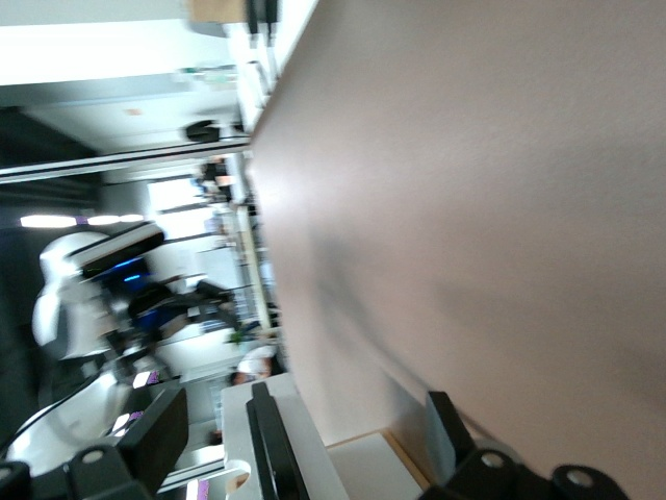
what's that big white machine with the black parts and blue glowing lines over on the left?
it looks like a robot arm.
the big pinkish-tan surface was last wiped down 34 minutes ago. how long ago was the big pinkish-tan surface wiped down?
it was wiped down 34 minutes ago.
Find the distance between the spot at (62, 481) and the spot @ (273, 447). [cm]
18.5 centimeters
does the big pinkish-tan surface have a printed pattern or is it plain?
it's plain, with just some soft shadows on it.
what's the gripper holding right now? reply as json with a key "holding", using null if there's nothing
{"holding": null}
